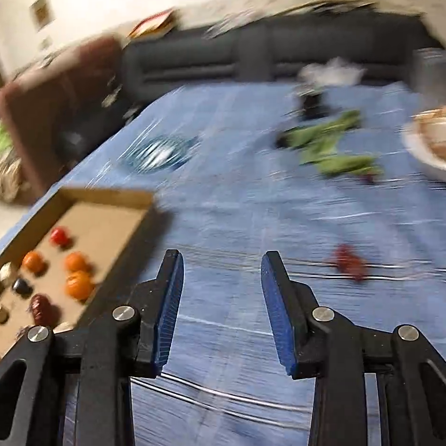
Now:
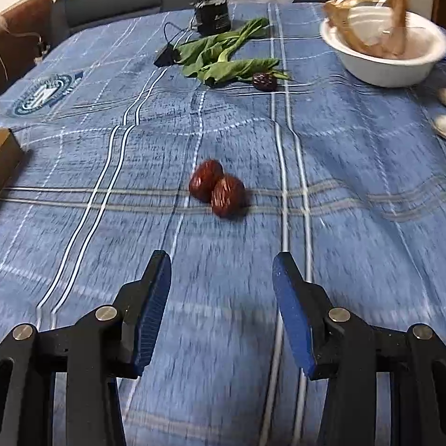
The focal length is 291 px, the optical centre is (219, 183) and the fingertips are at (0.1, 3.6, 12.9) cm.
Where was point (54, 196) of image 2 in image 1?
[212, 257]
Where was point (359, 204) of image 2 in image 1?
[433, 275]
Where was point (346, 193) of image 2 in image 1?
[426, 268]
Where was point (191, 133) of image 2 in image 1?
[322, 218]
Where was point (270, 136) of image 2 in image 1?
[378, 226]
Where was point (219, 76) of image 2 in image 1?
[331, 169]
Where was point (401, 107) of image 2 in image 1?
out of view
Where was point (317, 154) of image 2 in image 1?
[408, 240]
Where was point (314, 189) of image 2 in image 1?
[407, 265]
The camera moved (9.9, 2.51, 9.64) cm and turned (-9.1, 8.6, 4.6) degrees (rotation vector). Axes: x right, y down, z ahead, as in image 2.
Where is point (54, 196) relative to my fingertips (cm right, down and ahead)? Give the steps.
In image 1: (212, 257)
Lens distortion: too large to triangulate
Depth ~ 23.8 cm
Right of the camera ~ -15.2 cm
Down from the camera ~ 1.2 cm
From the fingertips = (right, down, depth) - fingertips = (-15.2, 1.2, 23.8) - (0.1, 3.6, 12.9) = (-15.3, -2.4, 10.9) cm
Between the fingers? no
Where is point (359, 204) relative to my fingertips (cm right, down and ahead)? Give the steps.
In image 1: (433, 275)
Lens distortion: too large to triangulate
Depth ~ 17.4 cm
Right of the camera ~ 9.1 cm
Down from the camera ~ 1.4 cm
From the fingertips = (right, down, depth) - fingertips = (9.1, 1.4, 17.4) - (0.1, 3.6, 12.9) = (9.0, -2.2, 4.5) cm
Between the fingers? no
